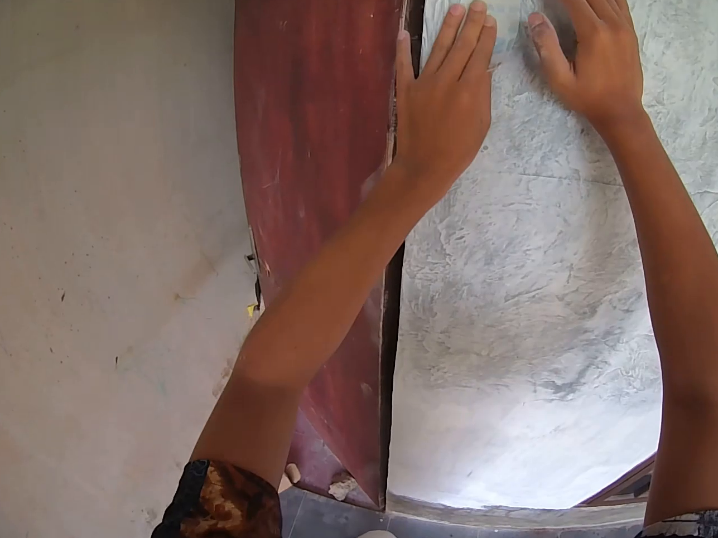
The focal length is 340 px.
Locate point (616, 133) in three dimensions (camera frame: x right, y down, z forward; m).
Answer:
(0.195, -0.106, 0.194)

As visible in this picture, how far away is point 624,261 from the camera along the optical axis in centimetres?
30.2

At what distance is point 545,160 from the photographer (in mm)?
278

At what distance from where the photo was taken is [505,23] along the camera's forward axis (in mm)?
217

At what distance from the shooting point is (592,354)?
0.393m

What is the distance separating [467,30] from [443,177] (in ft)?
0.438

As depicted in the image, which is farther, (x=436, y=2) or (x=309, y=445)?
(x=309, y=445)

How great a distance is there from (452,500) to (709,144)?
115.5 cm

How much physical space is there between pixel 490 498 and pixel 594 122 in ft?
3.442

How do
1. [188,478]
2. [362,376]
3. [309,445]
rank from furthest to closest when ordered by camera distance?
1. [309,445]
2. [362,376]
3. [188,478]

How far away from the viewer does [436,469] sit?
0.765 meters

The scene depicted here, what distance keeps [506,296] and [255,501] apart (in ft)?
1.134

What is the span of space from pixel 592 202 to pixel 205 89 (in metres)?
1.355

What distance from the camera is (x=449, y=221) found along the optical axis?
35.8 cm

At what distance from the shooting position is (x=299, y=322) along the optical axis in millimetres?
281

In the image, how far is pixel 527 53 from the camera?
228 millimetres

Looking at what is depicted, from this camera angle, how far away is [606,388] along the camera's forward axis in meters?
0.419

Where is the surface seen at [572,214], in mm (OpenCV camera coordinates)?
(215, -56, 297)

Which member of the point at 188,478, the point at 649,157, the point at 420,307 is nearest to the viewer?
the point at 649,157

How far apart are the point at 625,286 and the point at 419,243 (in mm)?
262

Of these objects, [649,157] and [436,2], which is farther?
[436,2]

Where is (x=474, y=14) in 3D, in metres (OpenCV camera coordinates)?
(0.087, -0.215, 0.217)

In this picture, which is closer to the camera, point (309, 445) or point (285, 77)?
point (285, 77)
